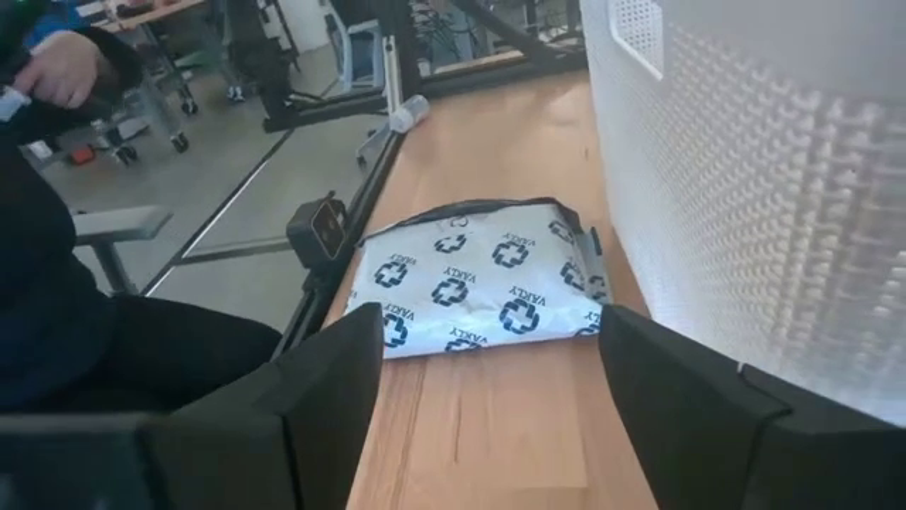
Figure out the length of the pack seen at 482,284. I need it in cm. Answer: 18.7
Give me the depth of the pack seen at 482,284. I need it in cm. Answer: 29.5
